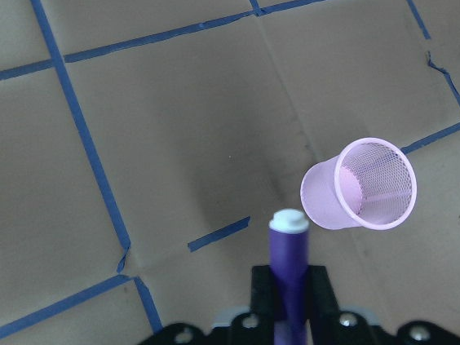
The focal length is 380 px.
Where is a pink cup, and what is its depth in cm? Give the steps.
Pixel: (364, 187)
Endpoints: (302, 183), (416, 183)
Size in pixels = 416 - 302 = 114 px
Physical size ≈ 12.5 cm
Depth = focal length × physical size / size in pixels = 380 × 12.5 / 114 = 41.7 cm
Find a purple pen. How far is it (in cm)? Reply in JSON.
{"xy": [289, 224], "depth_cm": 14.4}
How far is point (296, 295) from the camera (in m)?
0.14
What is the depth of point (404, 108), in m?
0.52
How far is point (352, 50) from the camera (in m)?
0.52
